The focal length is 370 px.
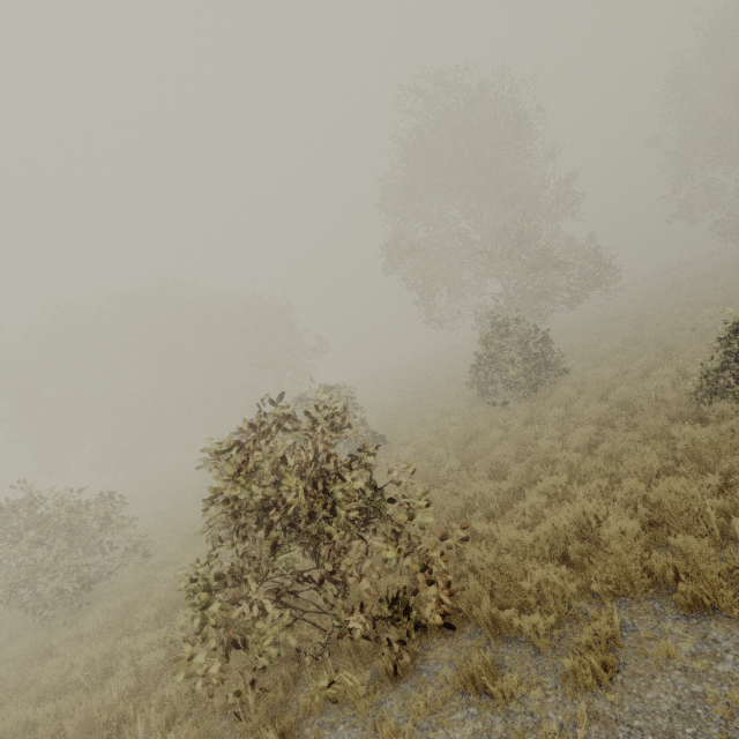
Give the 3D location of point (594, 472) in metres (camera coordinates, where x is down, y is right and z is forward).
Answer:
(1.90, 4.14, 6.80)

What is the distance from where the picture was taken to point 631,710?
3.34 meters

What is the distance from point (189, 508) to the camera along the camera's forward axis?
1647 cm

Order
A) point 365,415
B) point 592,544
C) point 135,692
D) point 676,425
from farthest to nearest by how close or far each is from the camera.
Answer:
1. point 365,415
2. point 676,425
3. point 135,692
4. point 592,544

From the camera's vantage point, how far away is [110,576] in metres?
11.3

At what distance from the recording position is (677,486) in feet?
18.0

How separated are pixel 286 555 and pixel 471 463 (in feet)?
22.3

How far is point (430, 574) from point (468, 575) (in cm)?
163

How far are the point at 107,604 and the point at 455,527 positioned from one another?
959cm

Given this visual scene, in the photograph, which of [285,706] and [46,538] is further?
[46,538]

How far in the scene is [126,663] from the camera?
264 inches

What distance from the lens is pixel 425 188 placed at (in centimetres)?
2347

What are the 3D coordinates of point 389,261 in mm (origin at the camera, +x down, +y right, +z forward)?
(-7332, 1372, 25094)

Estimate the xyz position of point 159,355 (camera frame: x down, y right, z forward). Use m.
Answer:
(-1.18, -17.18, 30.30)

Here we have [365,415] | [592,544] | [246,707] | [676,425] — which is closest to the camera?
[246,707]

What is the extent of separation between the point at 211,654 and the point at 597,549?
5.42 meters

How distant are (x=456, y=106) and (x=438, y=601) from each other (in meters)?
24.8

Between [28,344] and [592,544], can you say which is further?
[28,344]

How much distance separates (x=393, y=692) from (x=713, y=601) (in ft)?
11.9

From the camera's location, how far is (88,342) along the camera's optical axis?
105 feet

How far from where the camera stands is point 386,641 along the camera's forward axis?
4617 millimetres

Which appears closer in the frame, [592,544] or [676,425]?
[592,544]

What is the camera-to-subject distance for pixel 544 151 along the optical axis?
25.0 metres
